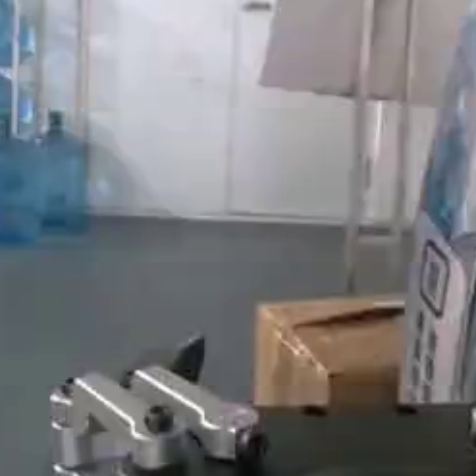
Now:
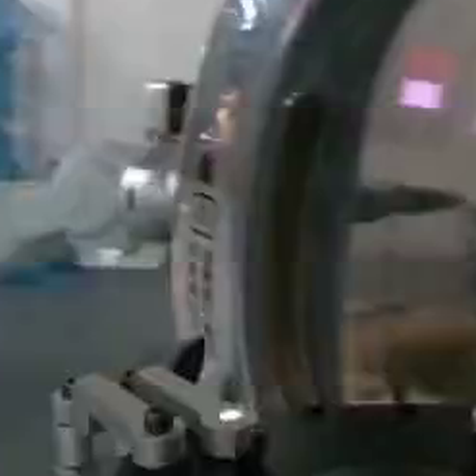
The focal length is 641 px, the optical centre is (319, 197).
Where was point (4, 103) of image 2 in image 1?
[3, 47]
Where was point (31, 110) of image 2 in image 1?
[31, 56]
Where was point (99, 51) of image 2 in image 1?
out of view
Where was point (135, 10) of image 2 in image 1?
out of view
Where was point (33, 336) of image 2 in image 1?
out of view
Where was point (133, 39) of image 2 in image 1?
out of view
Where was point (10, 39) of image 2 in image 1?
out of view
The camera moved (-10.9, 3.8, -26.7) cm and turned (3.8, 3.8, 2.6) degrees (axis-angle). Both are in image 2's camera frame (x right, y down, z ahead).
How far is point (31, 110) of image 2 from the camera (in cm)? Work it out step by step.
Match in image 1: (31, 56)
Lens distortion: small
Corrected for the turn = (31, 56) rotated by (-3.8, -3.8, -2.6) degrees = (-23, 110)
Parallax in x = -23 - 31 = -54 px
Pixels from centre = -23 - 319 = -342 px
Depth = (focal length * move right - pixels from centre * move ahead) / parallax = (641 * (-10.9) - (-342) * (-26.7)) / (-54) = (-6986.9 - 9131.4) / (-54) = -16118.3 / (-54) = 298.5 cm
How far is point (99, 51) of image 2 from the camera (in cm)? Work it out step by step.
Match in image 1: out of view, so can't triangulate
Estimated depth: about 314.2 cm
